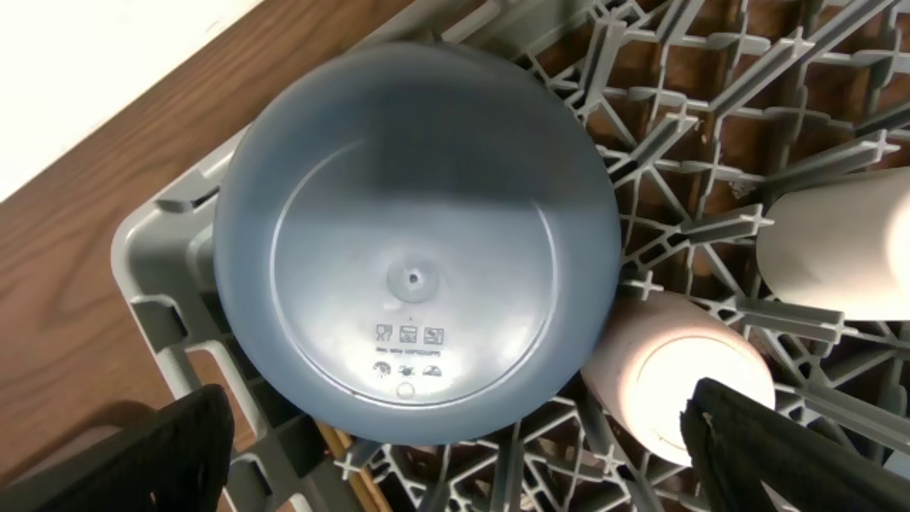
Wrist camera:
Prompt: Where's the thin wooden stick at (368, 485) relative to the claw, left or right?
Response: Left.

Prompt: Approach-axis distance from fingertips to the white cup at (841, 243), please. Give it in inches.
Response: 4.1 inches.

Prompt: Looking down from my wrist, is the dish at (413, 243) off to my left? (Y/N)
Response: Y.

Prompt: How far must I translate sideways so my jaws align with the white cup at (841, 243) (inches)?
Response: Right: 6.4 inches.

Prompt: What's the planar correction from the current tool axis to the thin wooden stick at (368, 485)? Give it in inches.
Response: Left: 2.0 inches, down: 6.9 inches.

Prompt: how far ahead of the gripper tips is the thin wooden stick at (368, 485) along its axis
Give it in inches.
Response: 4.9 inches.

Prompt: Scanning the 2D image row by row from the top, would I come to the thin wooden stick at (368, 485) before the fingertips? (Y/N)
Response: N.

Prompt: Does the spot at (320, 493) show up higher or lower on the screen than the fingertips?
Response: Lower.

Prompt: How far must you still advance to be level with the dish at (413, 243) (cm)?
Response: 10.0 centimeters.

